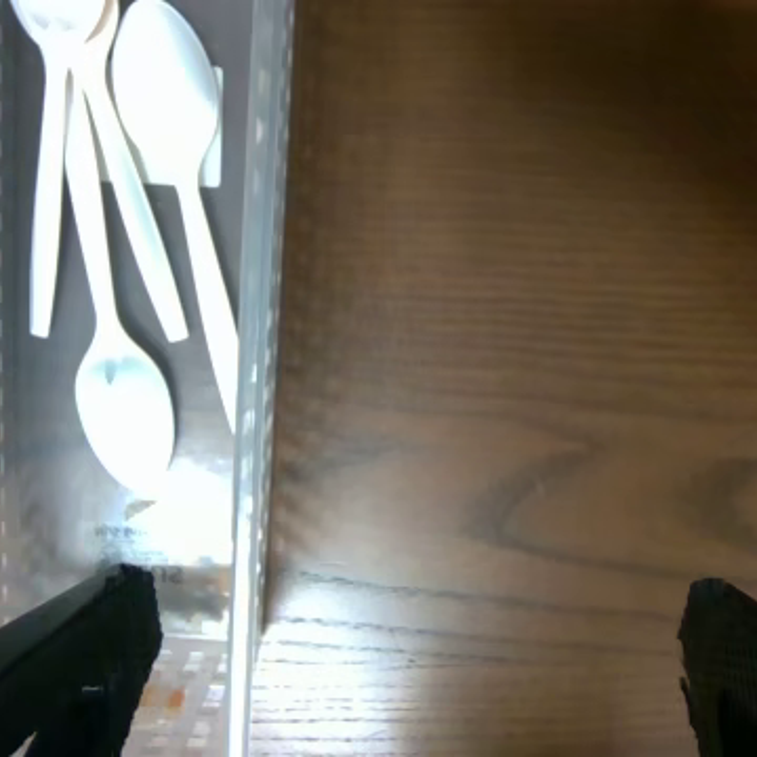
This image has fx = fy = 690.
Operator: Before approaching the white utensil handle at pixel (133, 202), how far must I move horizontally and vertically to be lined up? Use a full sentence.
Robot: Aiming the tool tip at the white utensil handle at pixel (133, 202) without moving forward requires 10.9 cm to the left and 2.3 cm up.
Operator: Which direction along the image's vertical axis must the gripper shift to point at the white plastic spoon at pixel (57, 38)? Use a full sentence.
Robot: For pointing at the white plastic spoon at pixel (57, 38), the required shift in the wrist image is up.
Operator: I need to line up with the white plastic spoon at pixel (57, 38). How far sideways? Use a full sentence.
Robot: The left/right displacement of the white plastic spoon at pixel (57, 38) relative to the tool tip is 13.0 cm to the left.
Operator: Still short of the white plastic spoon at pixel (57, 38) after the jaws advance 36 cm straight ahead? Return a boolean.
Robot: false
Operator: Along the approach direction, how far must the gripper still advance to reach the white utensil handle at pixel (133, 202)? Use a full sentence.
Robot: Measured along the approach axis, the fingertips are short of the white utensil handle at pixel (133, 202) by 19.1 cm.
